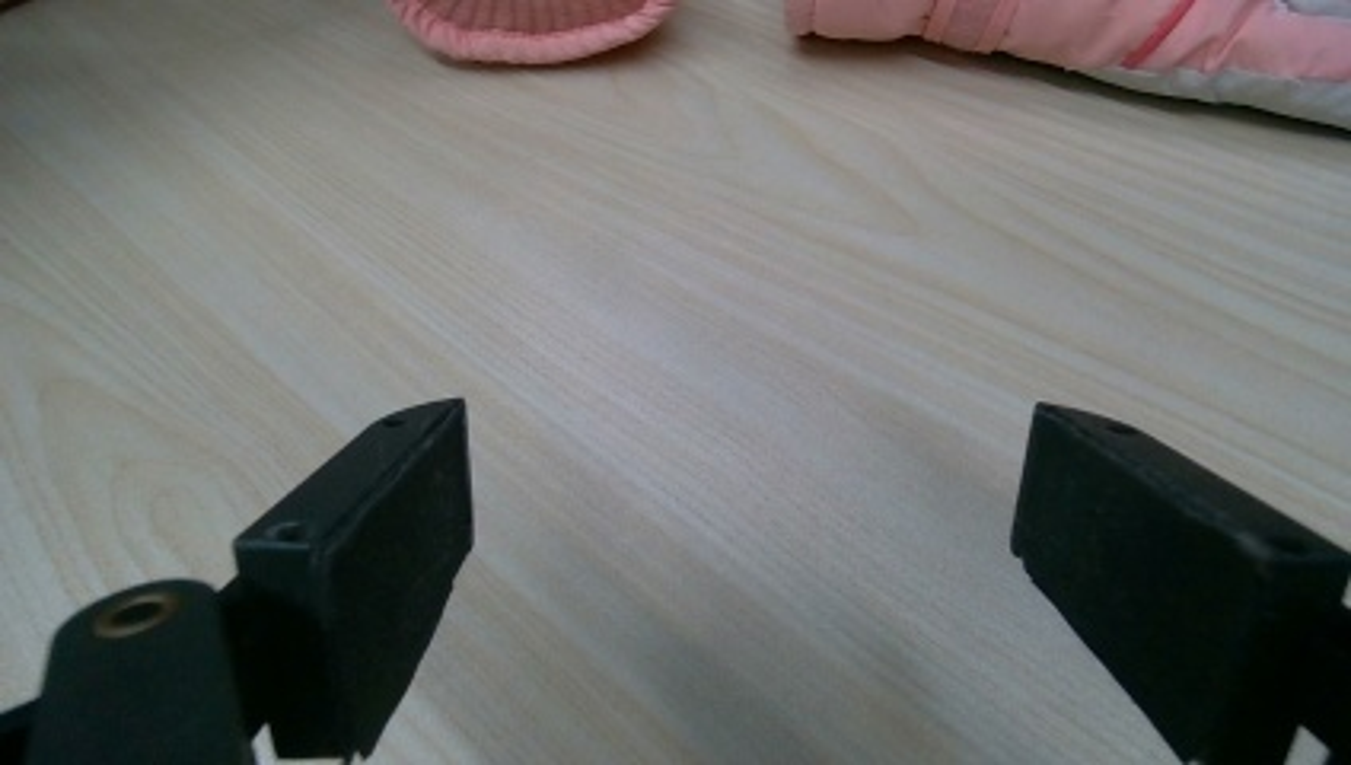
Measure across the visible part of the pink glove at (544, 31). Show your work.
Actual size ≈ 7.6 cm
Edges: (415, 31), (645, 31)
Size in the image = 645 − 415 = 230 px
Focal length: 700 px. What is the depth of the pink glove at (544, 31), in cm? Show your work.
Distance = focal length × actual size ÷ size in the image = 700 × 7.6 ÷ 230 = 23.1 cm
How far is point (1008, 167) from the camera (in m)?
0.192
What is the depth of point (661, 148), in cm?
20.4
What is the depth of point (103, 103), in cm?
23.5
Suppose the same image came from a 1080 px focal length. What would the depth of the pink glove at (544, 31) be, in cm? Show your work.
Distance = focal length × actual size ÷ size in the image = 1080 × 7.6 ÷ 230 = 35.7 cm
